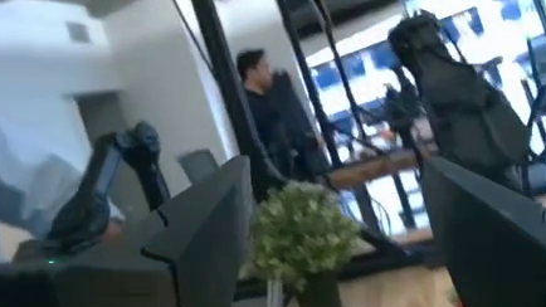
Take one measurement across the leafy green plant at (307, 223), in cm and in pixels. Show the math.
Actual size ≈ 16.0 cm
Endpoints: (286, 284), (320, 186)
Apparent size = sqrt((320 - 286)^2 + (284 - 186)^2) = 104 px
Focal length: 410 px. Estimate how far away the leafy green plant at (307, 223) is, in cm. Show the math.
Depth = focal length * actual size / apparent size = 410 * 16.0 / 104 = 63.1 cm
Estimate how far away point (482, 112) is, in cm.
43.0
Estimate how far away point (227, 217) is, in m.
0.079
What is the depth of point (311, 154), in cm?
226.5
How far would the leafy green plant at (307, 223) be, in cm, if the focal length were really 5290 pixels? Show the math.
Depth = focal length * actual size / apparent size = 5290 * 16.0 / 104 = 813.8 cm
